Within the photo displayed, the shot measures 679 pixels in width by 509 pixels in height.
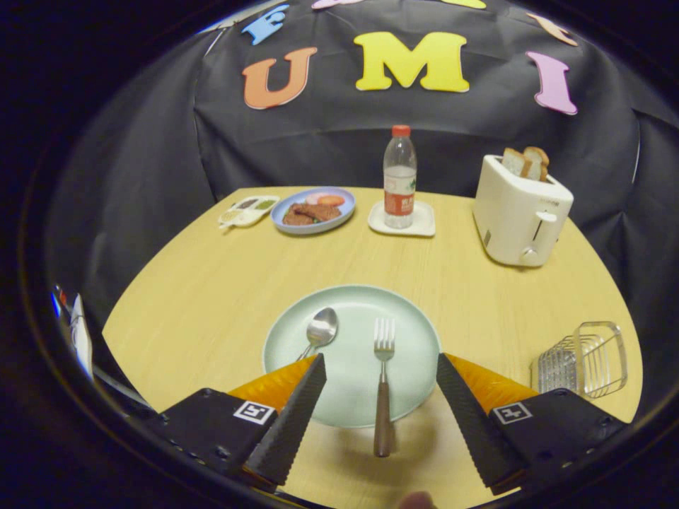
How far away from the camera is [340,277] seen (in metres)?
0.352

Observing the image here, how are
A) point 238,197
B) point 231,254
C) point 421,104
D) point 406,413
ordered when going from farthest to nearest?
point 238,197
point 421,104
point 231,254
point 406,413

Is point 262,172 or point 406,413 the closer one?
point 406,413

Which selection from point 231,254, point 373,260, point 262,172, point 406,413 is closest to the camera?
point 406,413

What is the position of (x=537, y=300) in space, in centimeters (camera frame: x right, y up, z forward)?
(29.4, -8.2, 24.1)

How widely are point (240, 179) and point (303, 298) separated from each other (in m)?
0.824

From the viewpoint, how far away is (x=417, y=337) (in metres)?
0.234

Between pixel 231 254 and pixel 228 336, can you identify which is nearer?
pixel 228 336

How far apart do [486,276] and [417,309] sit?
0.157m

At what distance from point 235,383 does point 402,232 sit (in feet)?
1.318

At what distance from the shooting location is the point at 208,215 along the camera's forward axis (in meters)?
0.648

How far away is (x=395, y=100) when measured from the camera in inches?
20.23

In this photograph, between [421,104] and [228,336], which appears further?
[421,104]

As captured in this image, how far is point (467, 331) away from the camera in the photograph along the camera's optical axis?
0.236m

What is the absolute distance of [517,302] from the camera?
0.251 metres

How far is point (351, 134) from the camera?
632 millimetres

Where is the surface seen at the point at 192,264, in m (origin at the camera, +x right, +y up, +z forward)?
(-0.345, -0.022, 0.441)

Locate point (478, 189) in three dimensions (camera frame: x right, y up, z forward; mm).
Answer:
(291, 165, 405)

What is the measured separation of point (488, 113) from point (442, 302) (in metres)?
0.642

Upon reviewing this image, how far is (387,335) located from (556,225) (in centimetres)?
31.6

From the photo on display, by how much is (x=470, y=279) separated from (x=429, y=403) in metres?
0.222

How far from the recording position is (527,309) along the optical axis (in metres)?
0.234

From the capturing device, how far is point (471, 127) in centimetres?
48.6
